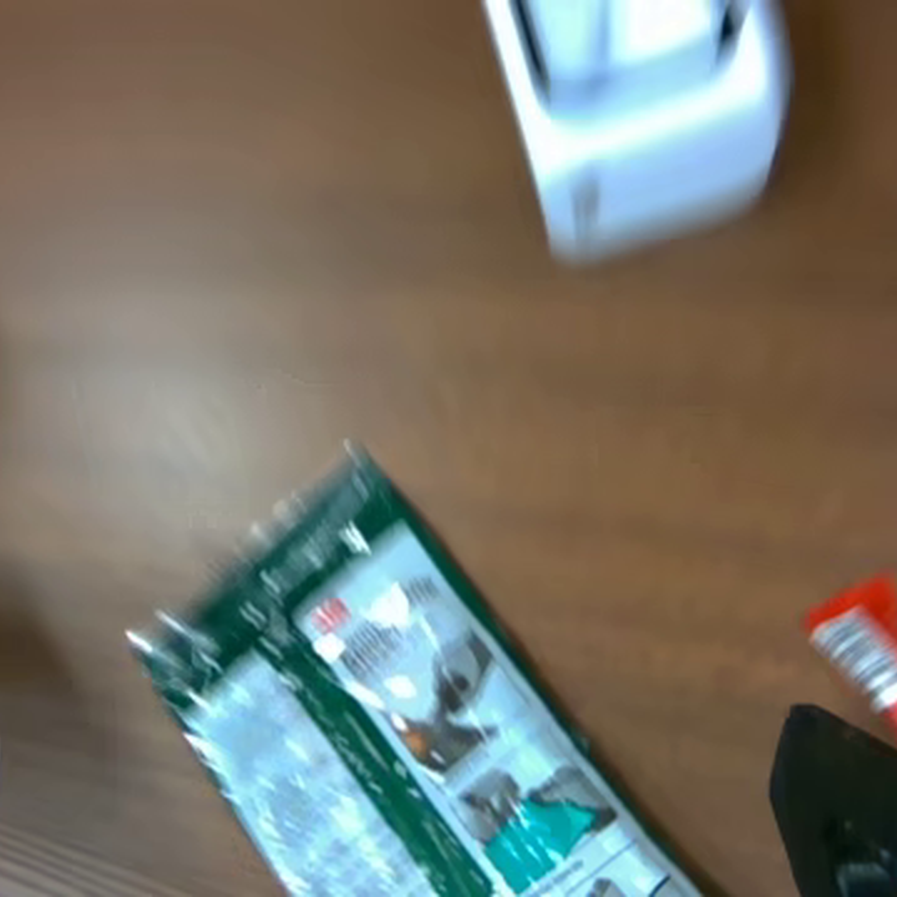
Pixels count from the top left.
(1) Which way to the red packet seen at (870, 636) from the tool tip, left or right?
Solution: Pretty sure it's right.
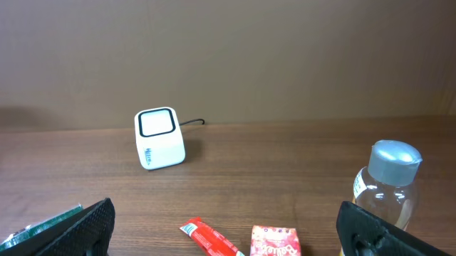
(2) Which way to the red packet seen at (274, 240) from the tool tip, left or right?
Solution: Pretty sure it's right.
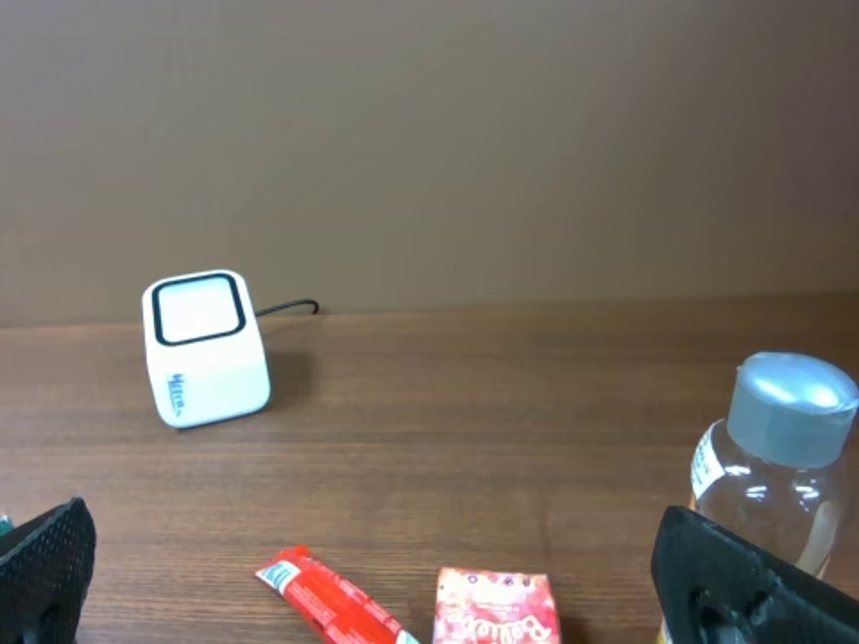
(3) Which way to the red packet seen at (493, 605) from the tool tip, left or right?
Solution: Pretty sure it's right.
